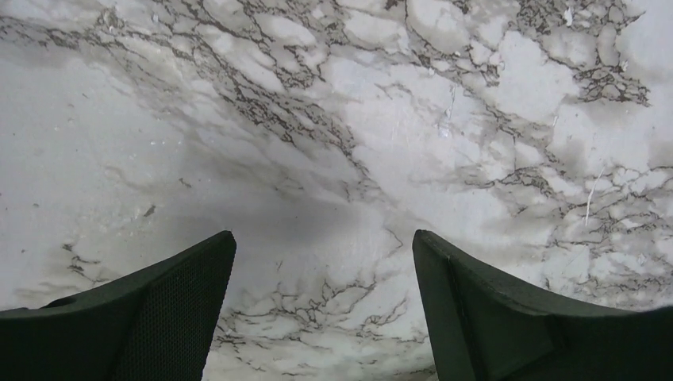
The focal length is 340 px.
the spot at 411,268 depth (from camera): 200mm.
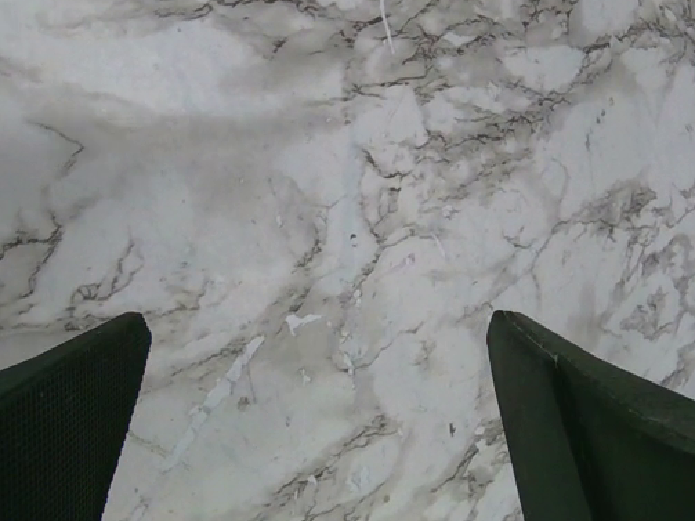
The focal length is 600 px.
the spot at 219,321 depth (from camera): 230mm.
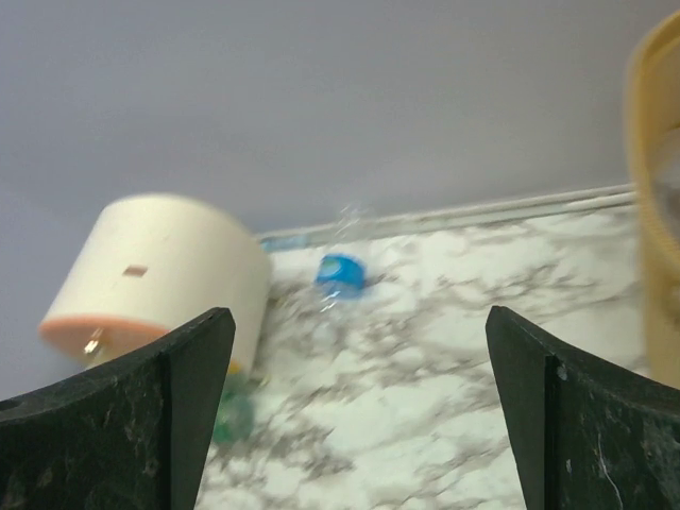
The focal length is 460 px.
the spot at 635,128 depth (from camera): 267mm.
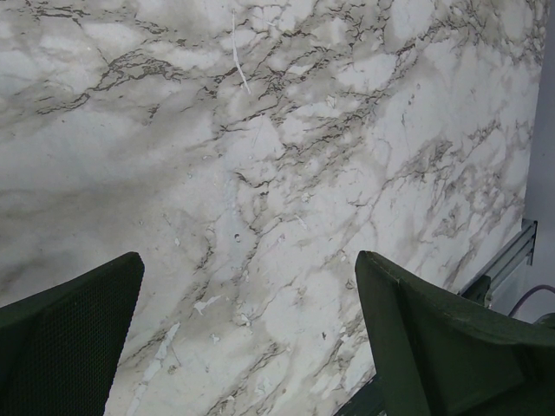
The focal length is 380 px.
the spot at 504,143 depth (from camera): 521mm.
